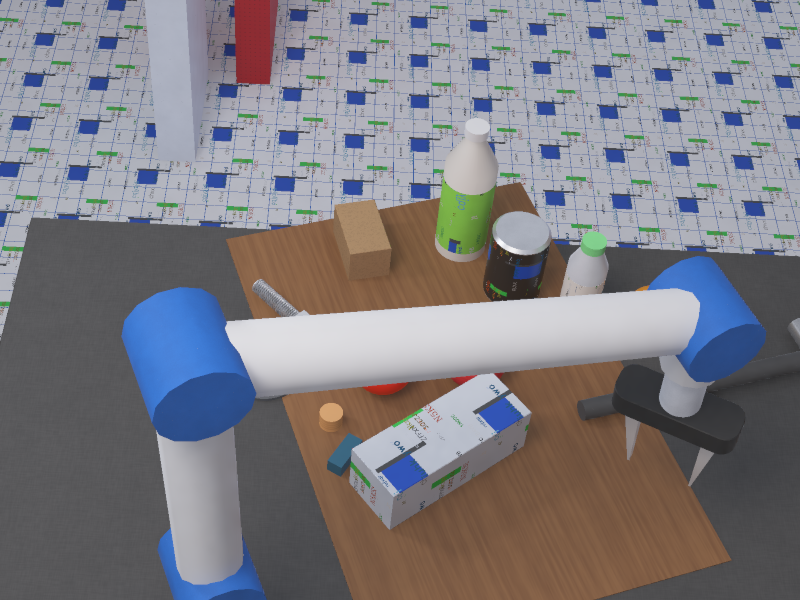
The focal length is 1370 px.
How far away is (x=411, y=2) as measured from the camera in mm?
3620

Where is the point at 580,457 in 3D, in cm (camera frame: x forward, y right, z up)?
(160.7, 21.2, -18.5)

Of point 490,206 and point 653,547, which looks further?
point 490,206

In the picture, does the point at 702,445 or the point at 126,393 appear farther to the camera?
the point at 126,393

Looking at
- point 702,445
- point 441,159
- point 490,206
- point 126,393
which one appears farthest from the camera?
point 441,159

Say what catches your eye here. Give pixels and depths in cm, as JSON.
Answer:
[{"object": "block", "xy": [343, 455], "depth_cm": 156.3}, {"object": "box", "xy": [361, 239], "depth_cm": 174.2}]

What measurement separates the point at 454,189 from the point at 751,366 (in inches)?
16.77

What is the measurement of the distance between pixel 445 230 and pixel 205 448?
2.457ft

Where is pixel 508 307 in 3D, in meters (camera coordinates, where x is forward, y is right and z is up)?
(1.157, 0.092, -0.006)

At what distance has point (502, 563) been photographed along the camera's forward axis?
4.942ft

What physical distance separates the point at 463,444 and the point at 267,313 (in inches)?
13.33

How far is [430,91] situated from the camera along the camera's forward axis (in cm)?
338.9

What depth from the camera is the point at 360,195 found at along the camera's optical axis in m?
3.133

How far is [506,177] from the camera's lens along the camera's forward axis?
3.206 meters

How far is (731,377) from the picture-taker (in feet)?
5.487

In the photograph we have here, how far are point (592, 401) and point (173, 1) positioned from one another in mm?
1562

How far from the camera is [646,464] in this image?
1.607m

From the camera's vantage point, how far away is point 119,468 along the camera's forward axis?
1.554m
